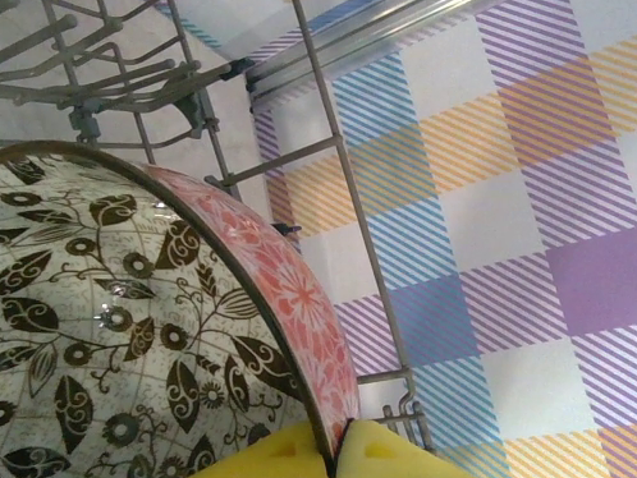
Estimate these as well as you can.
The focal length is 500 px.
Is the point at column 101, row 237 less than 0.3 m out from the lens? yes
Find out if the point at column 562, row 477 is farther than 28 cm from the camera yes
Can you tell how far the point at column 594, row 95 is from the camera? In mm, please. around 492 mm
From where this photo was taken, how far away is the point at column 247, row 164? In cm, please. around 52.8 cm
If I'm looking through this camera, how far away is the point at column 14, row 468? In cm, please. around 14.4 cm
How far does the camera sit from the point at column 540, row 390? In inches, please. around 19.0 in
